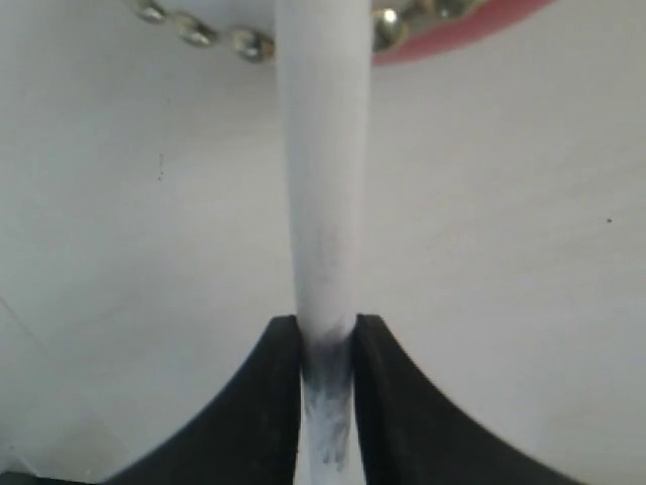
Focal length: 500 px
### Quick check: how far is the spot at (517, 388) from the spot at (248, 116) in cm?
about 17 cm

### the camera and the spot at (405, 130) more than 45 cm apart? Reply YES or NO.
NO

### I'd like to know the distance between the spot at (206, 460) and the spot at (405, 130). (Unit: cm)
about 15 cm

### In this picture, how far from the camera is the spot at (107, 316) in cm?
about 35 cm

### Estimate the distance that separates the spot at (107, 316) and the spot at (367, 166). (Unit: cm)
about 24 cm

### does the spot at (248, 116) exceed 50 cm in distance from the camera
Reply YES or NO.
NO

